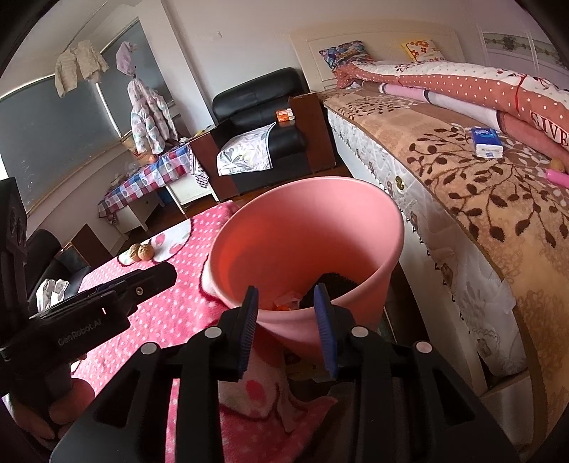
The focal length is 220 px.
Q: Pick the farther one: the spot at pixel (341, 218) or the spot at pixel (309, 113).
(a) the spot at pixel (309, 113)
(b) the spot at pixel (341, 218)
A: a
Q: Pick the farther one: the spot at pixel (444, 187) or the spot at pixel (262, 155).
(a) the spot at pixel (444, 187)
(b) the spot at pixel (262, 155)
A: b
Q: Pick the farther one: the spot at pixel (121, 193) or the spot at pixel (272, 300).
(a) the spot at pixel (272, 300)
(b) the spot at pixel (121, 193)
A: b
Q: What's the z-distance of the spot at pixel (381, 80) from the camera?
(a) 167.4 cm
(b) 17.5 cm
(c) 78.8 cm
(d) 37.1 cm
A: c
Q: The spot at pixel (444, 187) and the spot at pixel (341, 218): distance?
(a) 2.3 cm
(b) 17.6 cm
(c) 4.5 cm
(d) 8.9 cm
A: b
